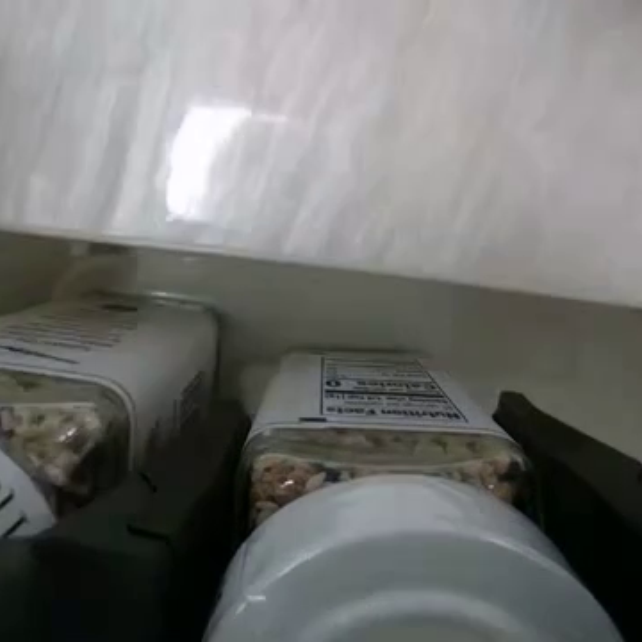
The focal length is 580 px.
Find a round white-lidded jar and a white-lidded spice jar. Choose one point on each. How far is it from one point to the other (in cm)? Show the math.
Round white-lidded jar: pixel (402, 560), depth ~ 5.5 cm
White-lidded spice jar: pixel (366, 412), depth ~ 8.9 cm
Offset in the image plane ~ 0.9 cm
Depth offset = 8.9 - 5.5 = 3.4 cm
Distance = sqrt(offset in the image plane**2 + depth offset**2) = sqrt(0.9**2 + 3.4**2) = 3.5 cm
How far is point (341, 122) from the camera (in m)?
0.15
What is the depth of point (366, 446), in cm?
7.7
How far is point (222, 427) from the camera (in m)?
0.09
